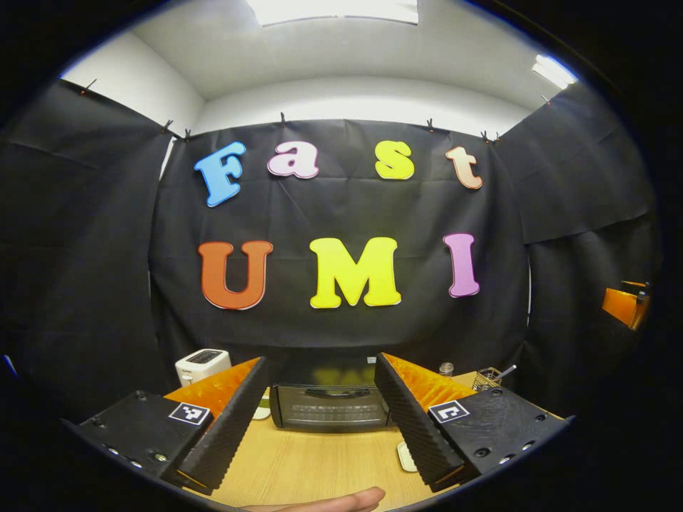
Judging by eye, the spot at (x=465, y=398) is 6.7 centimeters from the camera.
Judging by eye, the white toaster at (x=203, y=366) is 50.4 centimeters from the camera.
Of the dark electric oven at (x=331, y=407) and the spot at (x=479, y=342), the one nearer the lens is the dark electric oven at (x=331, y=407).
